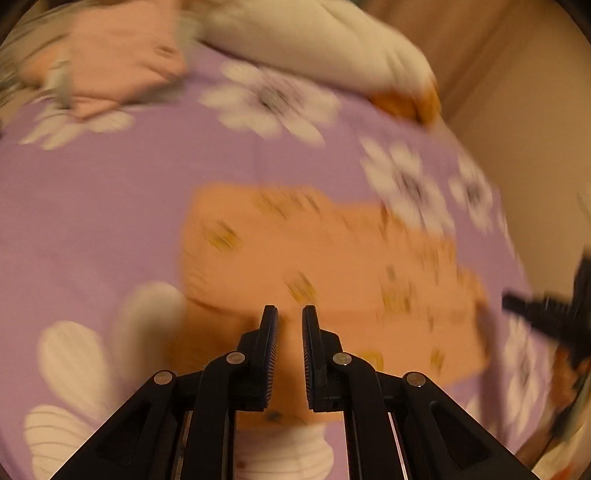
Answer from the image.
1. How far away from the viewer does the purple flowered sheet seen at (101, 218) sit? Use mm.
Roughly 162 mm from the viewpoint.
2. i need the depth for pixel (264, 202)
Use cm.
It's 23.6 cm away.
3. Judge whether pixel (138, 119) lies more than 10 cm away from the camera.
yes
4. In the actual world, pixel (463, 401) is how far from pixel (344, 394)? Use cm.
About 24.9 cm.
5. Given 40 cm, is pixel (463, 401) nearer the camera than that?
yes
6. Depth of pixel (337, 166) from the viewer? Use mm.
Roughly 341 mm from the viewpoint.
